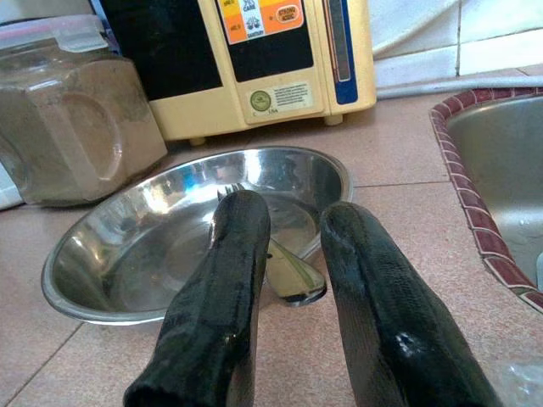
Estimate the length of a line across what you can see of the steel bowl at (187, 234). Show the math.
Real size ≈ 16.1 cm
Edge pixels: (43, 293), (346, 171)
Apparent size = √((346 - 43)² + (293 - 171)²) = 327 px
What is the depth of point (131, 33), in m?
0.320
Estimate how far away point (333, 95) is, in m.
0.305
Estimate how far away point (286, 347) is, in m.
0.135
